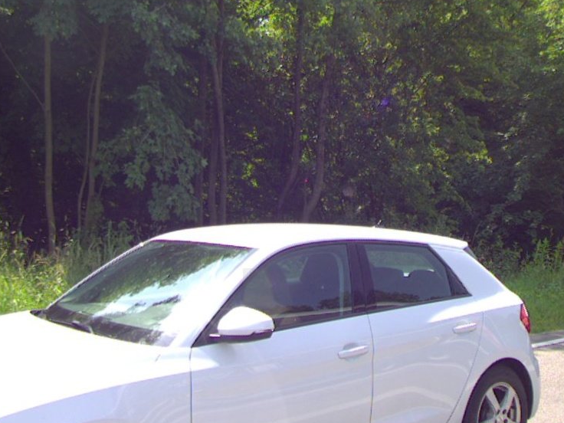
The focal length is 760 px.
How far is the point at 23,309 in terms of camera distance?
13.2ft

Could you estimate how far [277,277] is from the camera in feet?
13.2

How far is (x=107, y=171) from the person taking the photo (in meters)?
12.9

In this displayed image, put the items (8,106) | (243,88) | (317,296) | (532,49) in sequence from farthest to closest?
(532,49) > (243,88) > (8,106) > (317,296)

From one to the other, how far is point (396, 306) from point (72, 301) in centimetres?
196

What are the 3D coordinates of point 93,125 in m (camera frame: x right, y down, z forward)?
(-3.46, -1.52, 13.91)

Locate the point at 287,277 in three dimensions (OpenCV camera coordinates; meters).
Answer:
(0.03, 0.34, 4.08)

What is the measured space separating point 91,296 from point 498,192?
87.2 ft

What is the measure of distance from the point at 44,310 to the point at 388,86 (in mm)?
17827

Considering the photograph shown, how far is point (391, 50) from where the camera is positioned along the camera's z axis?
740 inches

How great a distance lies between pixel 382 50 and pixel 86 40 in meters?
7.42

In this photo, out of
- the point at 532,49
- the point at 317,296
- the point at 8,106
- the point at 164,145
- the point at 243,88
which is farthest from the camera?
the point at 532,49

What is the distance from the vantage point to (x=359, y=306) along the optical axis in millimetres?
5067

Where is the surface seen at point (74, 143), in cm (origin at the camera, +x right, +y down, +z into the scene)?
(-414, -131, 1517)

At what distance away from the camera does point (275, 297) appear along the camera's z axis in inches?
161

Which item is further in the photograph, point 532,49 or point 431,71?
point 532,49

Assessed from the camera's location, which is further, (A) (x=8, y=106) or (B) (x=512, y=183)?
(B) (x=512, y=183)

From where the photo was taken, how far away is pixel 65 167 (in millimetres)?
22575

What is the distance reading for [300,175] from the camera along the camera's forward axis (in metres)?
17.5

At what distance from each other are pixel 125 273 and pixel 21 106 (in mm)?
12717

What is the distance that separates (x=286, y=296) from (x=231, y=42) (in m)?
8.17

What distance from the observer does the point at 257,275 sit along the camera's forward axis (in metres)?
3.66

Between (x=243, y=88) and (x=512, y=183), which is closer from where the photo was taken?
(x=243, y=88)
